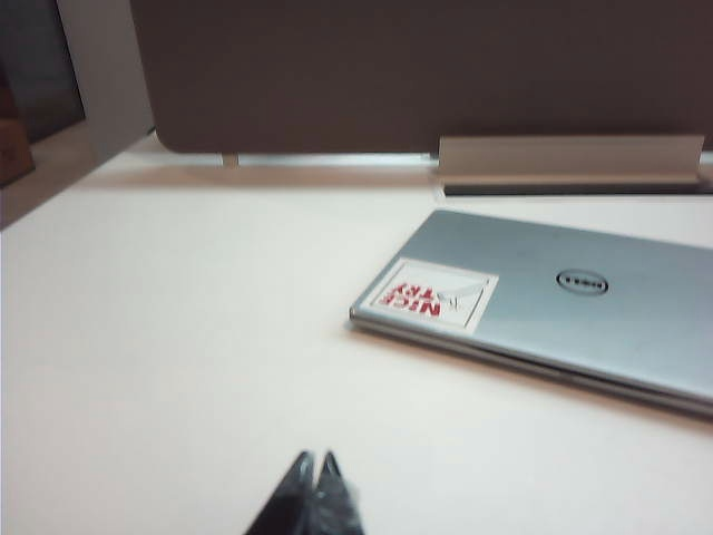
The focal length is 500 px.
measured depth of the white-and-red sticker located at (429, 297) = 16.1 in
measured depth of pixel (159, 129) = 30.3 in
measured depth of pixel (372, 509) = 10.4 in
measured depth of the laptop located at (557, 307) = 15.6 in
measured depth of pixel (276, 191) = 27.5 in
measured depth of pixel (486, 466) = 11.3 in
